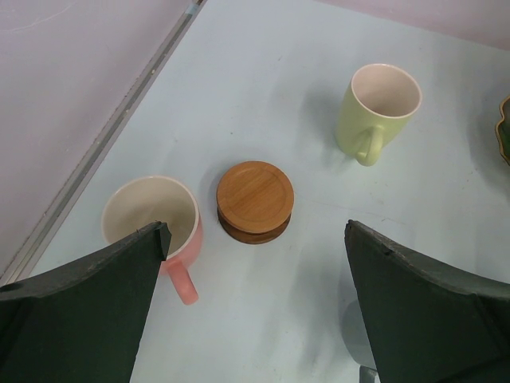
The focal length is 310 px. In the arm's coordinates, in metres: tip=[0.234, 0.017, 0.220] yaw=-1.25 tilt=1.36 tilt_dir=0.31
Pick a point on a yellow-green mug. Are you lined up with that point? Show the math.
Yellow-green mug: pixel (383, 95)
Where the gripper would land, going straight down: (247, 300)
Offset right in the image ≈ 0.169 m
Offset up in the image ≈ 0.236 m
Image right, in the arm's axes = (cos(yaw), sin(yaw)) = (cos(-1.25), sin(-1.25)) = (0.315, -0.949)
Image up, in the arm's axes = (-sin(yaw), cos(yaw)) = (0.949, 0.315)
Move = offset right · image right + offset up · image up = 0.169 · (0.315, -0.949) + 0.236 · (0.949, 0.315) = (0.277, -0.086) m
New position = tip + move = (0.234, 0.017) + (0.277, -0.086) = (0.511, -0.069) m
Distance to move = √(0.277² + (-0.086)²) = 0.290 m
Lined up (within 0.02 m)? 0.290 ≥ 0.02, so no
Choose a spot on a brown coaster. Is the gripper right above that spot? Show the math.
Brown coaster: pixel (253, 193)
Where the gripper would land, going straight down: (247, 300)
Offset right in the image ≈ 0.006 m
Offset up in the image ≈ 0.115 m
Image right, in the arm's axes = (cos(yaw), sin(yaw)) = (cos(-1.25), sin(-1.25)) = (0.315, -0.949)
Image up, in the arm's axes = (-sin(yaw), cos(yaw)) = (0.949, 0.315)
Move = offset right · image right + offset up · image up = 0.006 · (0.315, -0.949) + 0.115 · (0.949, 0.315) = (0.111, 0.031) m
New position = tip + move = (0.234, 0.017) + (0.111, 0.031) = (0.345, 0.048) m
Distance to move = √(0.111² + 0.031²) = 0.115 m
Lined up (within 0.02 m)? 0.115 ≥ 0.02, so no
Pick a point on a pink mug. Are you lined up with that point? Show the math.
Pink mug: pixel (147, 199)
Where the gripper would land, going straight down: (247, 300)
Offset right in the image ≈ -0.099 m
Offset up in the image ≈ 0.082 m
Image right, in the arm's axes = (cos(yaw), sin(yaw)) = (cos(-1.25), sin(-1.25)) = (0.315, -0.949)
Image up, in the arm's axes = (-sin(yaw), cos(yaw)) = (0.949, 0.315)
Move = offset right · image right + offset up · image up = -0.099 · (0.315, -0.949) + 0.082 · (0.949, 0.315) = (0.047, 0.120) m
New position = tip + move = (0.234, 0.017) + (0.047, 0.120) = (0.281, 0.137) m
Distance to move = √(0.047² + 0.120²) = 0.129 m
Lined up (within 0.02 m)? 0.129 ≥ 0.02, so no
